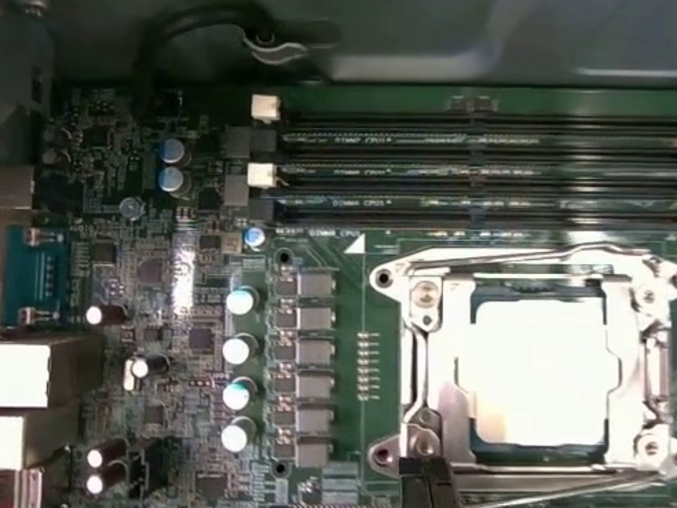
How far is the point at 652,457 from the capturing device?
159 mm

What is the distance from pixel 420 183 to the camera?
0.566 feet

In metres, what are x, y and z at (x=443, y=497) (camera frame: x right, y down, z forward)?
(0.024, 0.055, 0.121)

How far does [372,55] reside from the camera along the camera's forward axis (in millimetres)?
165

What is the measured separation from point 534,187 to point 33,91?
143 mm

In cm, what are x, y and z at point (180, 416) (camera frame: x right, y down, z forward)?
(-4.9, 5.1, 17.6)

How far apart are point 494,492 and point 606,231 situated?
8.9 centimetres

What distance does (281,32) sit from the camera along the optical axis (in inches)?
6.00

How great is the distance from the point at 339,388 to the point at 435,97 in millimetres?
98

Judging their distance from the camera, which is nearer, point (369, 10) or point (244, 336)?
point (369, 10)

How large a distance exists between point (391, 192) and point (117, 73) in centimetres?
9.4

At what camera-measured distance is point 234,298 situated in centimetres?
16.9

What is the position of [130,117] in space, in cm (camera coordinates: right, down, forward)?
(-6.8, -4.5, 18.2)

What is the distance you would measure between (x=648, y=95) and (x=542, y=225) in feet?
0.181

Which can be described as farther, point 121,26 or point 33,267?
point 33,267

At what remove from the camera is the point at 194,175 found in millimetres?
178

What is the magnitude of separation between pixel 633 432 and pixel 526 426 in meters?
0.033

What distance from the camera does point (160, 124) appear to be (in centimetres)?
18.1

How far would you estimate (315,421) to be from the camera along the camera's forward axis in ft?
0.544

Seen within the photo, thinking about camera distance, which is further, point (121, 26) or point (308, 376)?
point (308, 376)

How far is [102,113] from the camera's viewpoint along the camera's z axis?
18.2 centimetres
